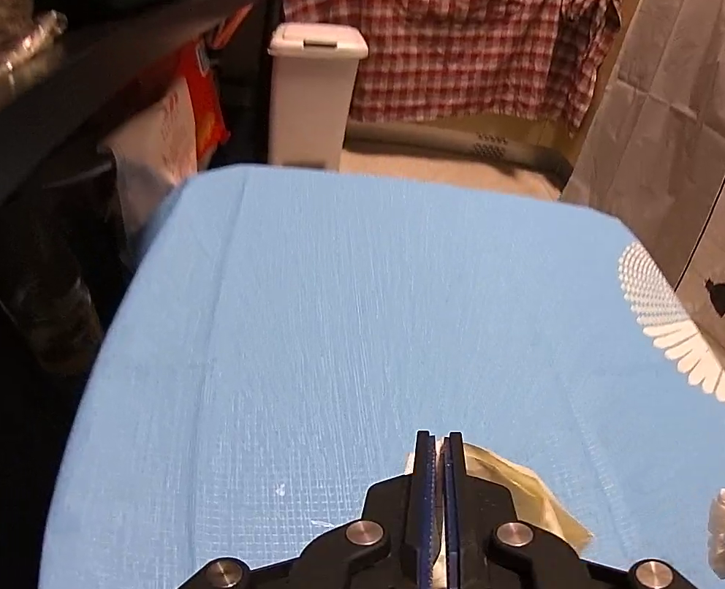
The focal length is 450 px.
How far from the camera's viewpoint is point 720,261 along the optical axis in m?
0.54

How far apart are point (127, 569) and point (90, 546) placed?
0.074 feet

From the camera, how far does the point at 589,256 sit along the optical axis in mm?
385

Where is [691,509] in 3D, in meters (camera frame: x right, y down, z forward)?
(0.197, 0.131, 0.197)

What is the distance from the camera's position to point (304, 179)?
40.6cm

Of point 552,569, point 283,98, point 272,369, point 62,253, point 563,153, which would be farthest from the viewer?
point 563,153

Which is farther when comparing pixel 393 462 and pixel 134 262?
pixel 134 262

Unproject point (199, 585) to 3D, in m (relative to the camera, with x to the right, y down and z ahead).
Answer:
(-0.030, 0.048, 0.062)

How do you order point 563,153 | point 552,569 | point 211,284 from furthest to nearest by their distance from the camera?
point 563,153
point 211,284
point 552,569

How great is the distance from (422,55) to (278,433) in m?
1.01

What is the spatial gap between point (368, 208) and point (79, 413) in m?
0.28

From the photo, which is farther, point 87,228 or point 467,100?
point 467,100

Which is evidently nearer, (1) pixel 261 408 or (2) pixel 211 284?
(1) pixel 261 408

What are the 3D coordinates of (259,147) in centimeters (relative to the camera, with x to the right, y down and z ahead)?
(-23.6, -32.5, 94.5)

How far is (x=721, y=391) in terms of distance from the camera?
10.60 inches

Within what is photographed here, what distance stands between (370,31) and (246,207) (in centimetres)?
79.1

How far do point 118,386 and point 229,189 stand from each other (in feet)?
0.69

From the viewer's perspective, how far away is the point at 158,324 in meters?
0.26

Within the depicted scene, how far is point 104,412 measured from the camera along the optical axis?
0.693 ft

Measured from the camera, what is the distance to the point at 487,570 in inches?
2.64

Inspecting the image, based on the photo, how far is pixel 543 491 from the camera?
0.13 metres

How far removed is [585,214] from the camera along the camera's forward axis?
0.45m

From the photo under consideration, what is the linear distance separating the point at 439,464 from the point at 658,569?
6.2 cm
